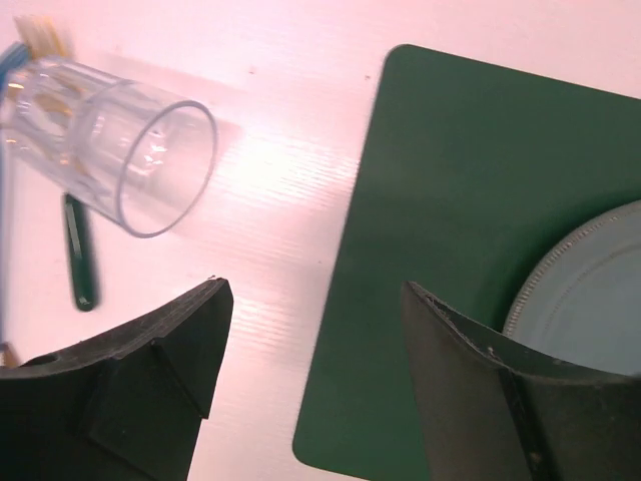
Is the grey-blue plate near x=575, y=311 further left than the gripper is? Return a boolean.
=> false
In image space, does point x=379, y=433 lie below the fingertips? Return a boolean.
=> true
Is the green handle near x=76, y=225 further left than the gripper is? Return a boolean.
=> true
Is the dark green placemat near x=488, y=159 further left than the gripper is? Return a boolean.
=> false
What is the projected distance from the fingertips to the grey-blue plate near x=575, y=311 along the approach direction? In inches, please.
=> 1.8 inches
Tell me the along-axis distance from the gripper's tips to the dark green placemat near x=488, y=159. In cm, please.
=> 12.2 centimetres
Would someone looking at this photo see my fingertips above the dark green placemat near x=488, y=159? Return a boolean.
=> false
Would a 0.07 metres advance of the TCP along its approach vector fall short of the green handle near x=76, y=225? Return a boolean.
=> true
